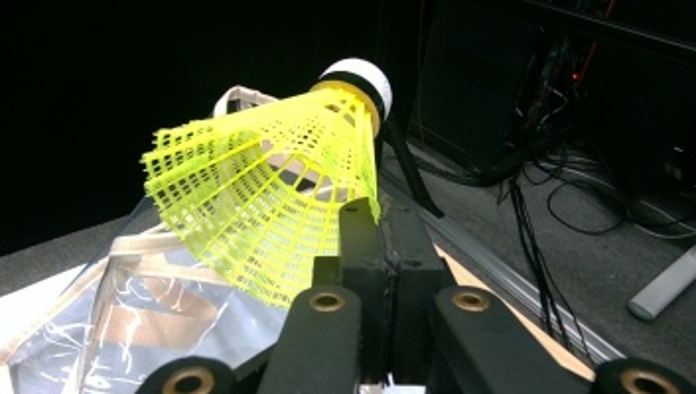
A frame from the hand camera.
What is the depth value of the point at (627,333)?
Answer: 116.0 centimeters
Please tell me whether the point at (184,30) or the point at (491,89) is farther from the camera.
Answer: The point at (491,89)
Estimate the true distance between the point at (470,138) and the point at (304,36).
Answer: 73.4 centimeters
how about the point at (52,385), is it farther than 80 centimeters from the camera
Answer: No
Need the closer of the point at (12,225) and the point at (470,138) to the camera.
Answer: The point at (12,225)
